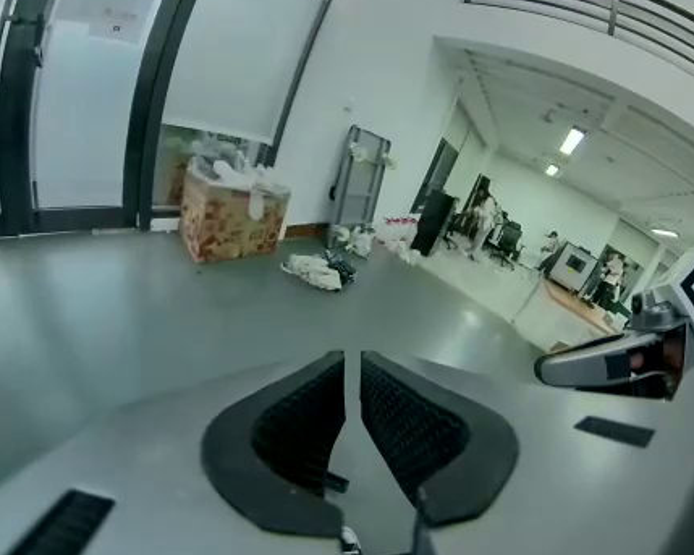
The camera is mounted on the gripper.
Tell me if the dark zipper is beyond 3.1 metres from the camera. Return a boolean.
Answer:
I can't tell, because I don't see any dark zipper.
Where in the image do you see a folded cart, and how far from the camera (in m)?
Answer:
(361, 169), 2.02 metres
What's the z-distance of pixel (228, 149) from the camera? I need it in m. Answer in a sentence.
Answer:
I'd estimate 1.48 metres.
